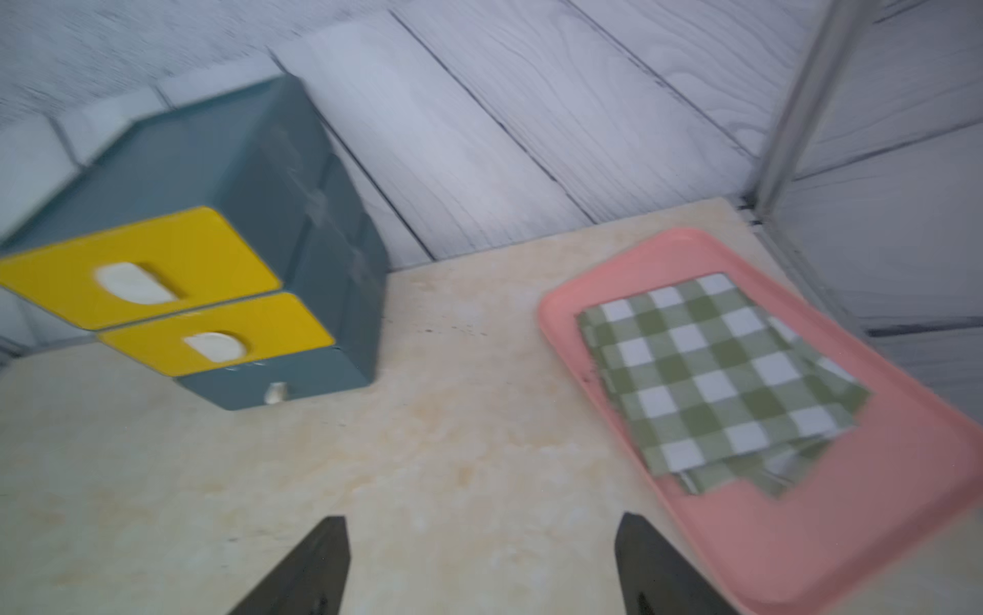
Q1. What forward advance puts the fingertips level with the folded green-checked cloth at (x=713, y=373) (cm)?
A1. ~18.5 centimetres.

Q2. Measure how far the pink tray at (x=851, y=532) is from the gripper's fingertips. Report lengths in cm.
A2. ~28.8 centimetres.

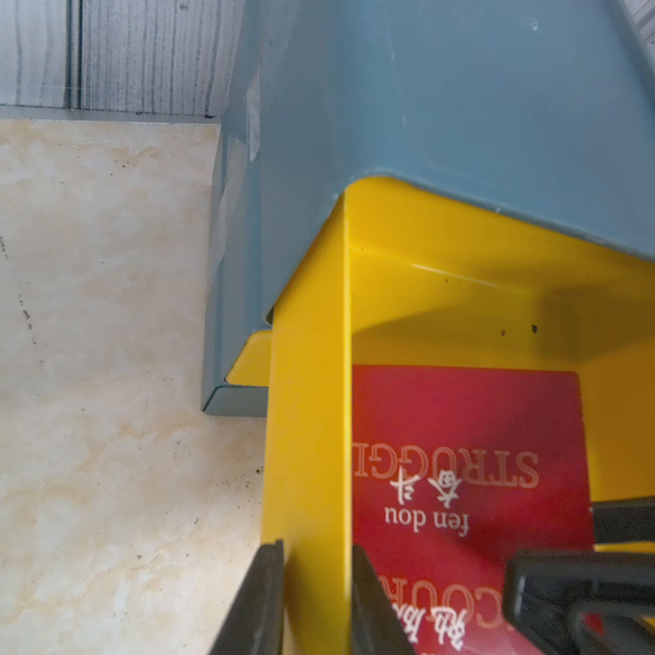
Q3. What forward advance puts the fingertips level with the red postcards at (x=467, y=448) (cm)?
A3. ~4.1 centimetres.

